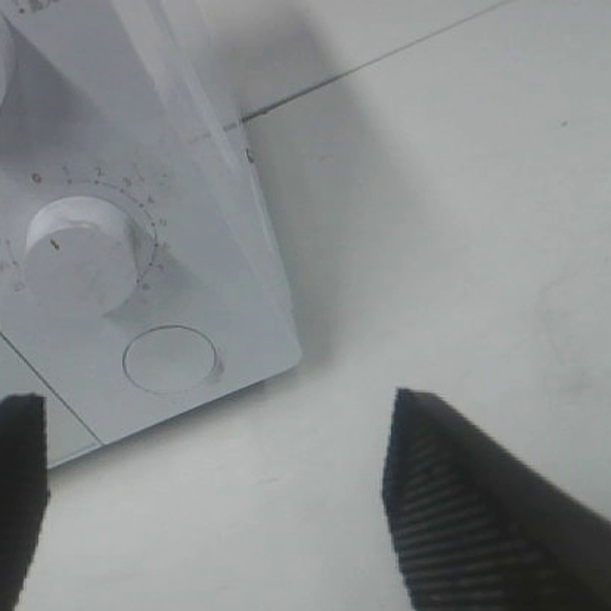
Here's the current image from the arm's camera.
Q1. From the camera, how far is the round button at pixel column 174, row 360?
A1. 283 mm.

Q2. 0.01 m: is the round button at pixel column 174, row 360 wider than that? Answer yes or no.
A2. Yes.

